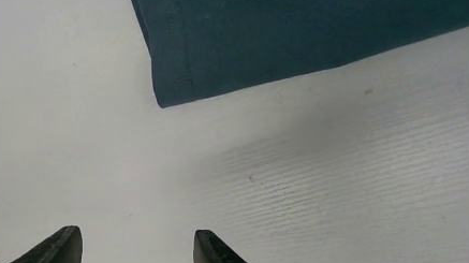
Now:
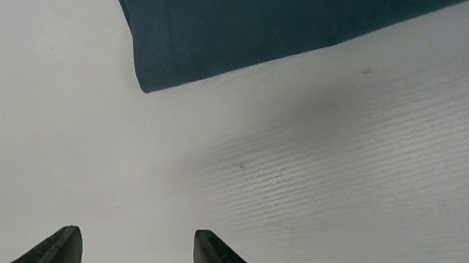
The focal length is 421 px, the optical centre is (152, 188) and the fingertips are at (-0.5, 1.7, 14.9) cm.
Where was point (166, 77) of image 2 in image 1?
[182, 93]
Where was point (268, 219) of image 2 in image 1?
[275, 228]
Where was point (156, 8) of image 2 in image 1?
[173, 29]
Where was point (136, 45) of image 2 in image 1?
[154, 63]
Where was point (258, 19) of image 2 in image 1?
[268, 42]
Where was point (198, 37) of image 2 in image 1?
[212, 57]
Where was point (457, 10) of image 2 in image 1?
[452, 37]
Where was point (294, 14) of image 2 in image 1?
[302, 38]
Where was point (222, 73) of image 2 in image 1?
[235, 90]
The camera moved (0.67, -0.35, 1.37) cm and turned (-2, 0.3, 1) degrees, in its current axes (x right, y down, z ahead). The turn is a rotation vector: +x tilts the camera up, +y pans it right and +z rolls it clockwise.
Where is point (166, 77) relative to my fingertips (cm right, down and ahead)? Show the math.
Same point in image 1: (182, 93)
Lens distortion: small
Corrected for the turn = (182, 93) rotated by (2, -0.3, -1) degrees = (178, 77)
Disparity in x = 178 - 166 = 12 px
Pixels from centre = 178 - 152 = 26 px
Depth = (focal length · move right - pixels from centre · move ahead) / disparity = (421 · 0.67 - 26 · 1.37) / 12 = (282.07 - 35.62) / 12 = 246.45 / 12 = 20.5 cm
Right of the camera = (x - centre x) · depth / focal length = (166 - 152) · 20.5 / 421 = 0.7 cm
Down from the camera = (y - centre y) · depth / focal length = (77 - 188) · 20.5 / 421 = -5.4 cm
Offset = (right, down, depth) - fingertips = (0.7, -5.4, 20.5) - (-0.5, 1.7, 14.9) = (1.2, -7.1, 5.6) cm
If I closed now, would that point be between the fingertips? no
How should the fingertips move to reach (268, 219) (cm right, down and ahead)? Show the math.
Same point in image 1: (275, 228)
Lens distortion: small
Corrected for the turn = (275, 228) rotated by (2, -0.3, -1) degrees = (273, 211)
Disparity in y = 211 - 219 = -8 px, too small to triangulate
Estimated depth ≈ 23.3 cm
Right of the camera = (x - centre x) · depth / focal length = (268 - 152) · 23.3 / 421 = 6.4 cm
Down from the camera = (y - centre y) · depth / focal length = (219 - 188) · 23.3 / 421 = 1.7 cm
Offset = (right, down, depth) - fingertips = (6.4, 1.7, 23.3) - (-0.5, 1.7, 14.9) = (6.9, 0.0, 8.4) cm
If I closed now, would that point be between the fingertips? no
